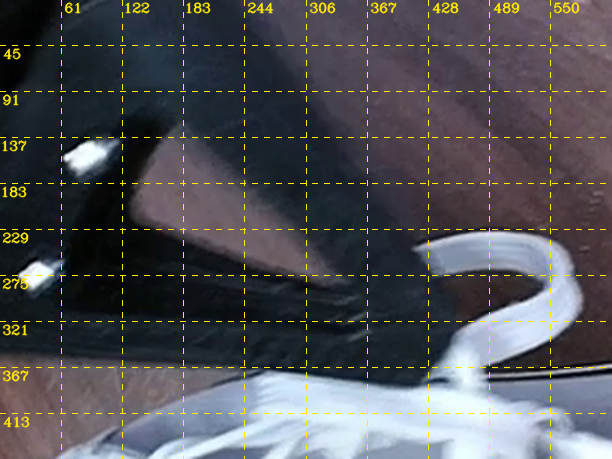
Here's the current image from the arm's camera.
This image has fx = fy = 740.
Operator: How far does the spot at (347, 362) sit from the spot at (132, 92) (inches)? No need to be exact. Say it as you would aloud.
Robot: two inches
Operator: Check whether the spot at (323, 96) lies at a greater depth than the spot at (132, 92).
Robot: yep
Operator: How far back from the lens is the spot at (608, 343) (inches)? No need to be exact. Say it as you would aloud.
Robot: seven inches
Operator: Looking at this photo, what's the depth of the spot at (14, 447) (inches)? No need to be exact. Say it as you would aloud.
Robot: nine inches
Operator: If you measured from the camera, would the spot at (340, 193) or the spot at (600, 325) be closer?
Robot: the spot at (340, 193)
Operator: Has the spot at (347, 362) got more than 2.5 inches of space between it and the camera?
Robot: yep
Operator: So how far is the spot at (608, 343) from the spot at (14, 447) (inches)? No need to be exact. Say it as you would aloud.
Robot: eight inches
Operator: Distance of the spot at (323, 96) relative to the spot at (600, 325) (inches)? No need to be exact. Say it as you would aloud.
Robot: five inches
